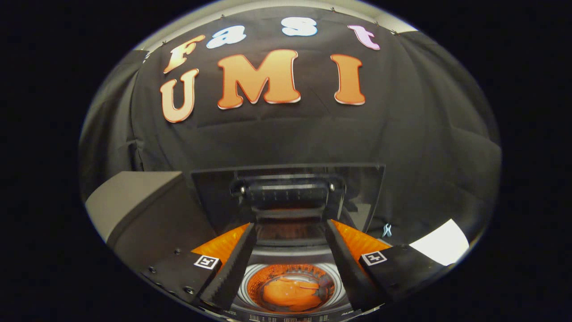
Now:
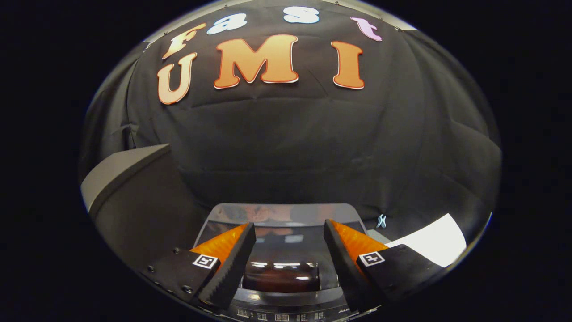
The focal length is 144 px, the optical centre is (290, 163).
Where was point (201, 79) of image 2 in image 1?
[204, 97]
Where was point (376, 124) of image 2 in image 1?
[377, 138]
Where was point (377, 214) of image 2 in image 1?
[383, 224]
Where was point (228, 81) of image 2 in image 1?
[231, 101]
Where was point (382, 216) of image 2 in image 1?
[388, 225]
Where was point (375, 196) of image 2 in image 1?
[380, 207]
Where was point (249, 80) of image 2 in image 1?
[253, 100]
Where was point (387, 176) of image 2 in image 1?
[390, 187]
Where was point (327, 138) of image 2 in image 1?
[331, 155]
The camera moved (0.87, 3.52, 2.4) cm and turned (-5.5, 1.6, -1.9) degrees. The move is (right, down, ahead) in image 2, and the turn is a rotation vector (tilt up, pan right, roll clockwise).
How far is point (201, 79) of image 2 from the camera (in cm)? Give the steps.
In image 1: (204, 97)
Lens distortion: too large to triangulate
Depth by eye ≈ 47.4 cm
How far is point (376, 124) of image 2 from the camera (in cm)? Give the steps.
In image 1: (377, 138)
Lens distortion: too large to triangulate
Depth by eye ≈ 62.8 cm
